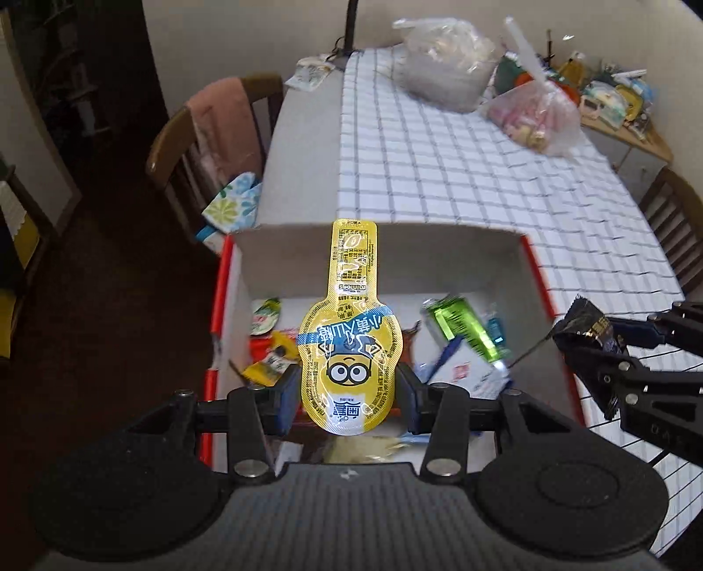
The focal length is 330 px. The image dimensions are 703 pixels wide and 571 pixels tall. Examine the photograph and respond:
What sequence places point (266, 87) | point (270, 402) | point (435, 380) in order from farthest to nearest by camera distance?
point (266, 87) → point (435, 380) → point (270, 402)

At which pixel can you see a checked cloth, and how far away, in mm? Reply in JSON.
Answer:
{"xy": [462, 168], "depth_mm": 496}

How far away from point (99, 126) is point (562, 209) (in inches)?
122.65

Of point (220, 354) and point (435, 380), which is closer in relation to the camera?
point (220, 354)

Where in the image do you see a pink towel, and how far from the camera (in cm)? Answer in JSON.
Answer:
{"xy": [220, 118], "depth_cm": 60.5}

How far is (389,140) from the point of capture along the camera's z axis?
1.714 ft

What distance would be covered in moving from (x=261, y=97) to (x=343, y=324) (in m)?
0.729

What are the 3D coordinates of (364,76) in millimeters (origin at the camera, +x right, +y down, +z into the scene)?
(39, -504, 649)

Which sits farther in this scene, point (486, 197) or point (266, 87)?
point (266, 87)

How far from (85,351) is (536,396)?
4.655 ft

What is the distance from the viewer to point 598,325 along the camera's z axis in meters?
0.159

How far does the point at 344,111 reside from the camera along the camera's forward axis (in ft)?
1.839

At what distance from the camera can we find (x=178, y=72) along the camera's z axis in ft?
2.569

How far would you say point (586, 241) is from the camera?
431 millimetres

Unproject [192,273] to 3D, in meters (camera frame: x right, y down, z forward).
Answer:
(-0.614, -0.073, 1.203)

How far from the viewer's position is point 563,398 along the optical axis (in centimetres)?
21.4

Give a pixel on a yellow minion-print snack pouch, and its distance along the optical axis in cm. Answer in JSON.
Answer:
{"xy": [351, 335], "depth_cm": 15.4}

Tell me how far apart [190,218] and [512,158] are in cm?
66.1

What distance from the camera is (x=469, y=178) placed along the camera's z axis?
1.586ft

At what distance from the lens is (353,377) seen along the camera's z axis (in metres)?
0.145
